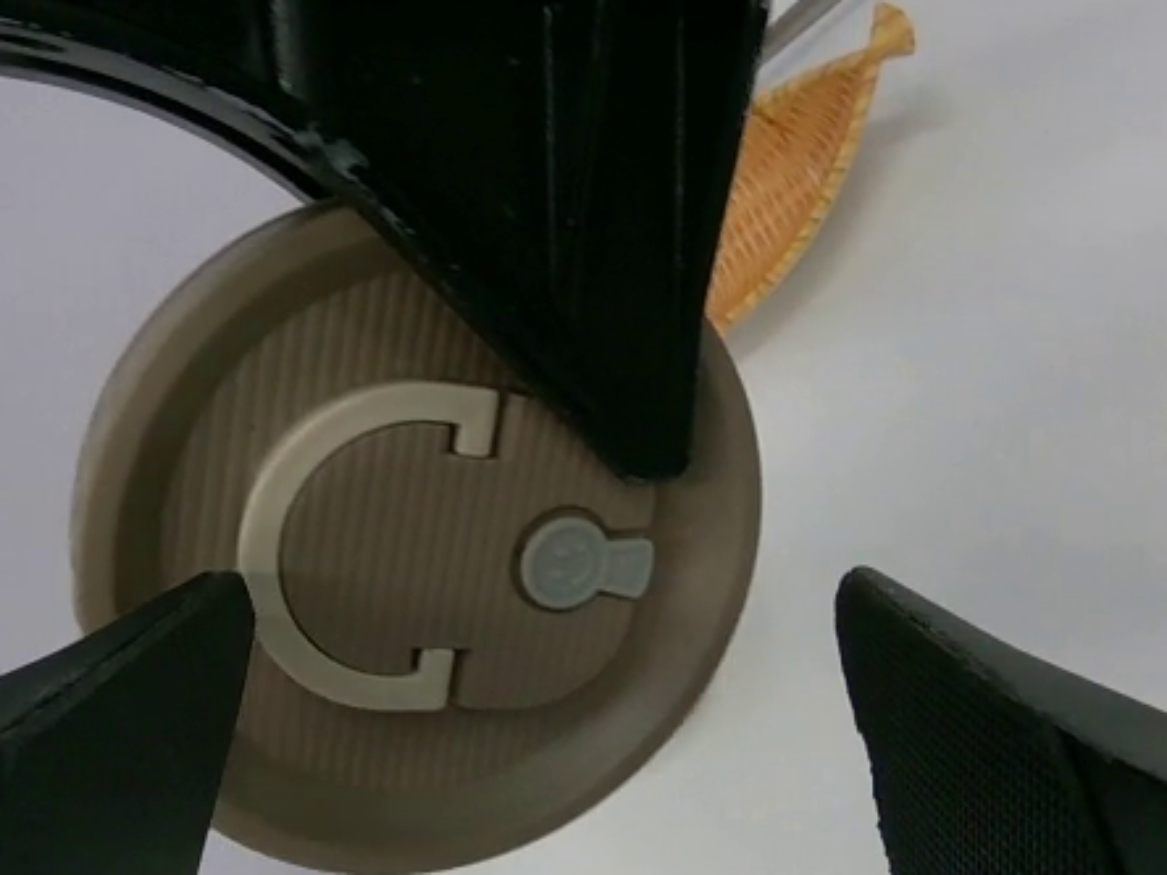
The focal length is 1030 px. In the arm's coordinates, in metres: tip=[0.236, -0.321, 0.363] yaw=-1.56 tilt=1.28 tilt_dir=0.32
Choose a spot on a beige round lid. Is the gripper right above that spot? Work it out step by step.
Beige round lid: pixel (495, 621)
Going straight down, the gripper lands at: (751, 626)
Error right in the image ≈ -0.022 m
Error up in the image ≈ 0.000 m
Image right, in the arm's axes = (cos(yaw), sin(yaw)) = (cos(-1.56), sin(-1.56)) = (0.011, -1.000)
Image up, in the arm's axes = (-sin(yaw), cos(yaw)) = (1.000, 0.011)
Move = error right × image right + error up × image up = -0.022 × (0.011, -1.000) + 0.000 × (1.000, 0.011) = (0.000, 0.022) m
Goal = tip + move = (0.236, -0.321) + (0.000, 0.022) = (0.236, -0.299) m
Length of the move = √(0.000² + 0.022²) = 0.022 m
Lined up (within 0.02 m)? 0.022 ≥ 0.02, so no
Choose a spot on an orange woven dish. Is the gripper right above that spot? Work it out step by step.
Orange woven dish: pixel (805, 127)
Going straight down, the gripper lands at: (751, 626)
Error right in the image ≈ -0.123 m (as if seen from straight overhead; perspective puts the point's pixel right of the landing spot)
Error up in the image ≈ 0.281 m
Image right, in the arm's axes = (cos(yaw), sin(yaw)) = (cos(-1.56), sin(-1.56)) = (0.011, -1.000)
Image up, in the arm's axes = (-sin(yaw), cos(yaw)) = (1.000, 0.011)
Move = error right × image right + error up × image up = -0.123 × (0.011, -1.000) + 0.281 × (1.000, 0.011) = (0.280, 0.126) m
Goal = tip + move = (0.236, -0.321) + (0.280, 0.126) = (0.516, -0.195) m
Length of the move = √(0.280² + 0.126²) = 0.307 m
Lined up (within 0.02 m)? 0.307 ≥ 0.02, so no
